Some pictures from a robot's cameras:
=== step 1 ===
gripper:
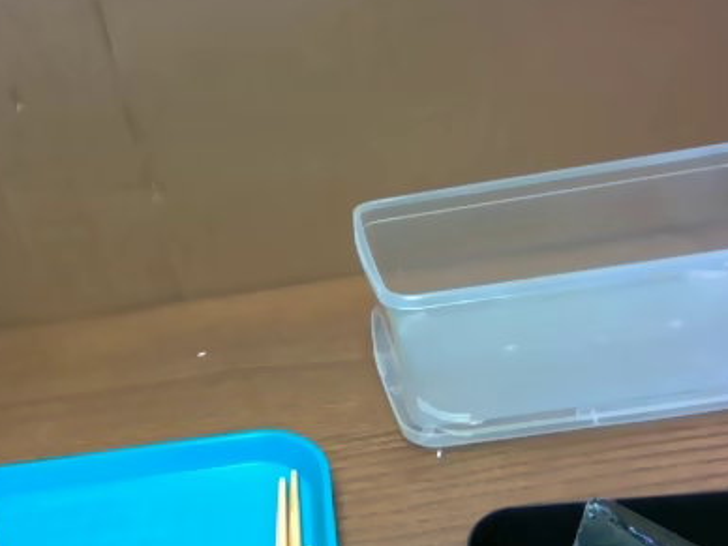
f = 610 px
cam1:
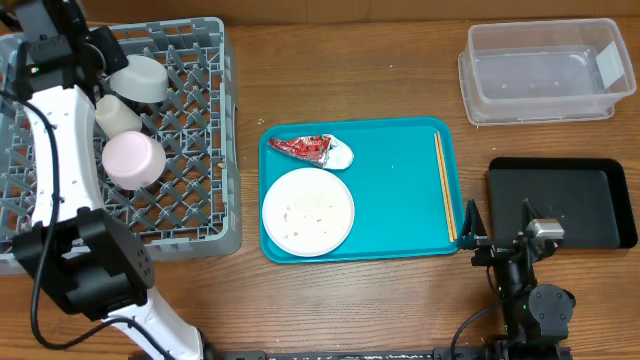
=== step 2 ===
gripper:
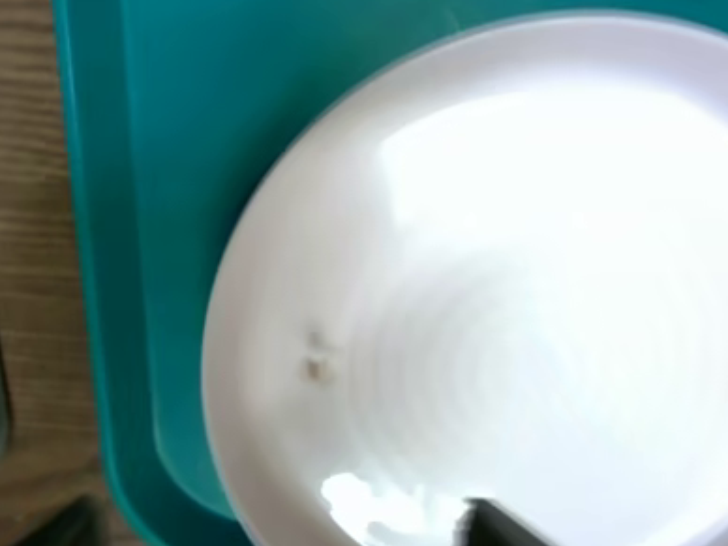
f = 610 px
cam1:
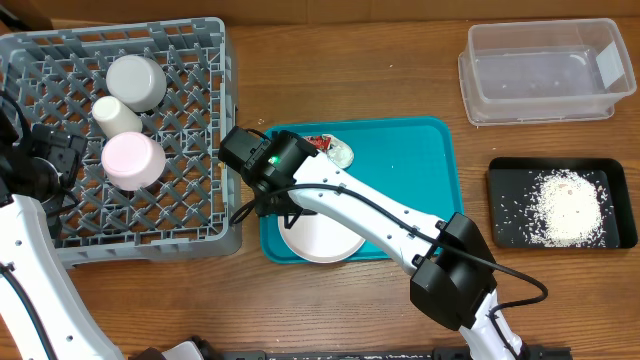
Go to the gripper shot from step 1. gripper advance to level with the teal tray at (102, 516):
20.9 cm.
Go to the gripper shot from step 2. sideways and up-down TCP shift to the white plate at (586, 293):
8.4 cm to the right, then 0.5 cm up.
